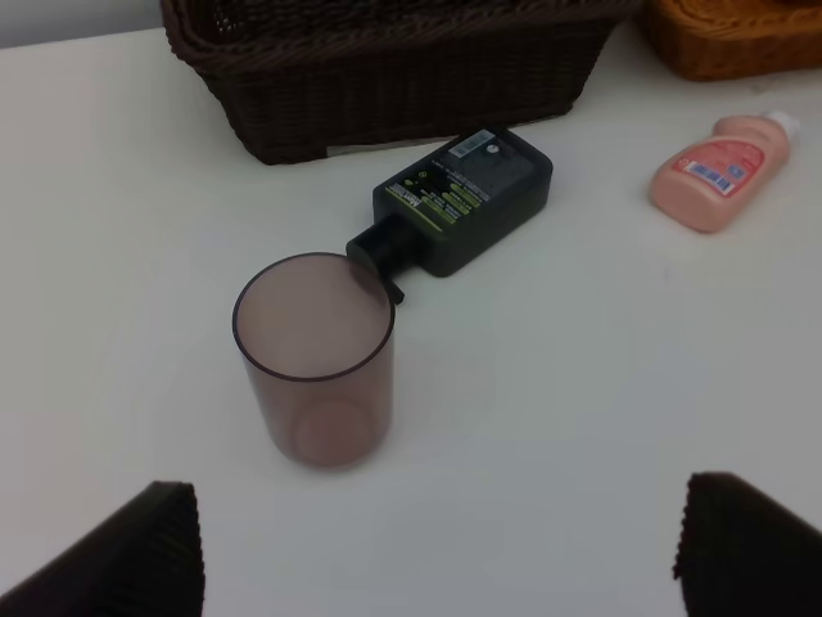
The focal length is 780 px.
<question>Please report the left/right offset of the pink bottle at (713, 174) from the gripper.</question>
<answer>17.9 cm to the right</answer>
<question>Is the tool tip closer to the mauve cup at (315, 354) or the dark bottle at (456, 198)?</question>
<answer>The mauve cup</answer>
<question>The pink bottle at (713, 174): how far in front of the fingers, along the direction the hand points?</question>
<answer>37.1 cm</answer>
